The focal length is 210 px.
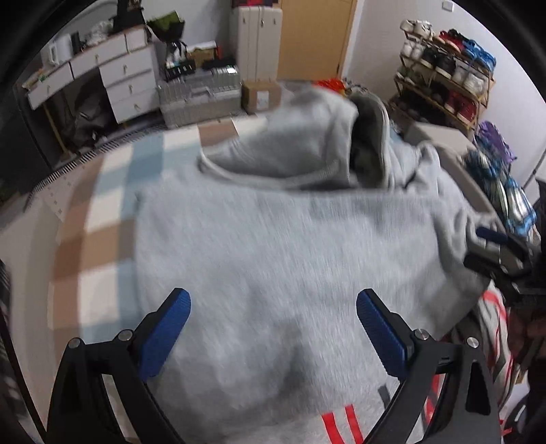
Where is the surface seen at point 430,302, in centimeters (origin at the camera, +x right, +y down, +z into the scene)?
(17.8, 7.7, 17.6)

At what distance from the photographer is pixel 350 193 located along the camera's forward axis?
232mm

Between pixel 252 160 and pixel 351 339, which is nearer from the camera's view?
pixel 351 339

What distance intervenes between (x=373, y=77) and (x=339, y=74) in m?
0.43

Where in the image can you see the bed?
[102, 219]

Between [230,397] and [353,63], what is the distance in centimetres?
220.4

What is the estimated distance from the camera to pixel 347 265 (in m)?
0.19

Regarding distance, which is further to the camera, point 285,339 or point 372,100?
point 372,100

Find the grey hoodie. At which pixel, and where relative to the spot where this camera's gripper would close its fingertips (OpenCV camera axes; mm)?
[290, 239], offset (18, -28, 70)

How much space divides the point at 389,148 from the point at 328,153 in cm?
8.5

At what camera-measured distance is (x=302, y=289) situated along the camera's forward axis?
17.4cm

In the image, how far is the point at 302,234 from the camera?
0.20 meters

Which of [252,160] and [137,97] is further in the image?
[137,97]

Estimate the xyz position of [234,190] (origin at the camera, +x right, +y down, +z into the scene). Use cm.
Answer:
(-4.1, -4.6, 22.2)

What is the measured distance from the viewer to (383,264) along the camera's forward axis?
19.8 centimetres

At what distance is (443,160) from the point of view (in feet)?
0.97

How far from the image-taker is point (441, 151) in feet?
0.97

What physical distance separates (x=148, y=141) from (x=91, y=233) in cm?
17.1

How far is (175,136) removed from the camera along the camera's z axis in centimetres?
28.5
